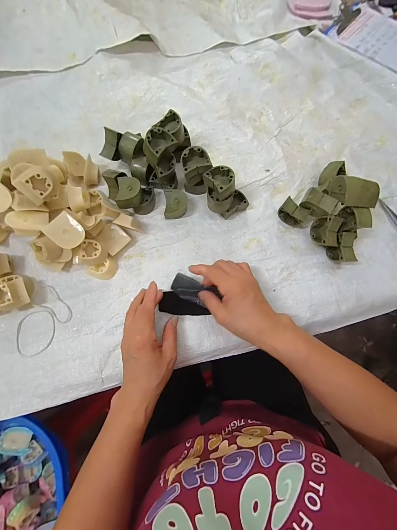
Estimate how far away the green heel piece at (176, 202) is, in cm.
40.6
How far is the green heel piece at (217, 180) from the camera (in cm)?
36.1
